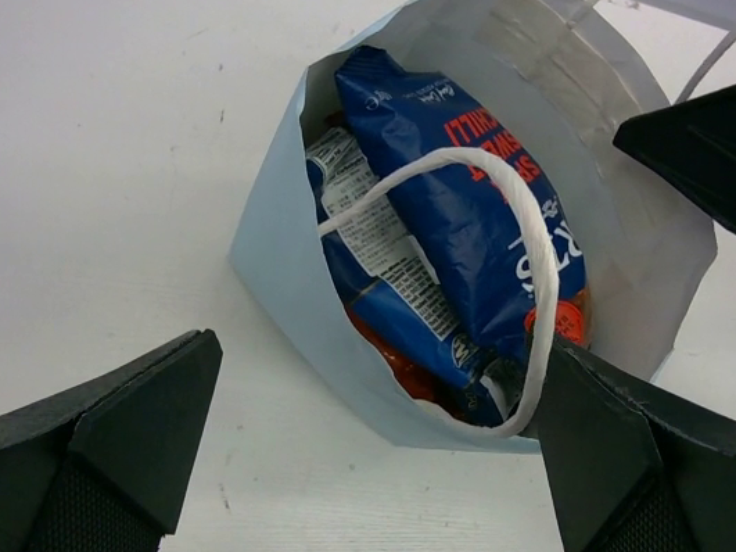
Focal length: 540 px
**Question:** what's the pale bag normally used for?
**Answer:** carrying shopping or gifts

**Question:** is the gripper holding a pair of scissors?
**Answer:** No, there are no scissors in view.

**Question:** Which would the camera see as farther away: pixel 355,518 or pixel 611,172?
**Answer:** Pixel 355,518.

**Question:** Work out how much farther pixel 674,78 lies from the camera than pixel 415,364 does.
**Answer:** 14.0 inches.

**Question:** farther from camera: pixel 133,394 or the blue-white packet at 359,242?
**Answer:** The blue-white packet at 359,242.

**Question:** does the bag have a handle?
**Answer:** yes, a white one

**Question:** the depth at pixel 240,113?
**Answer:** 18.8 inches.

